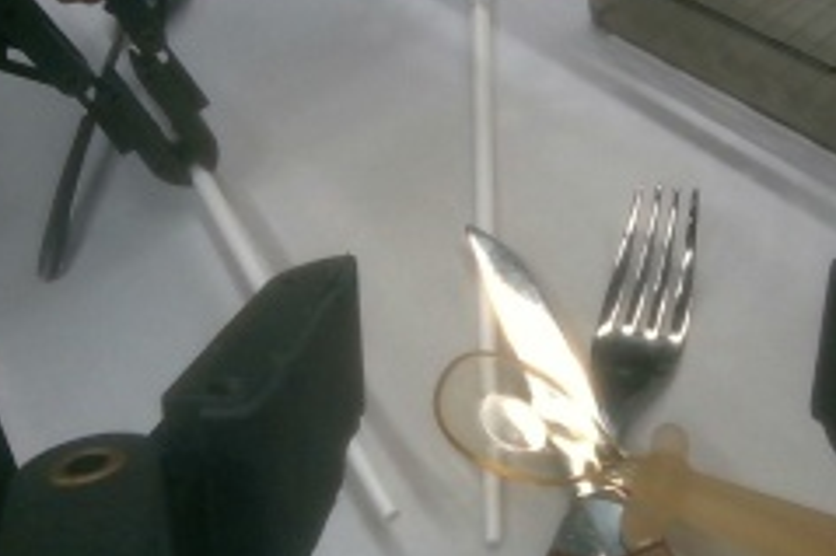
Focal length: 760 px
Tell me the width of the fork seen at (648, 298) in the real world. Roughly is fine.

1in

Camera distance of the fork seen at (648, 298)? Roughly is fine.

8in

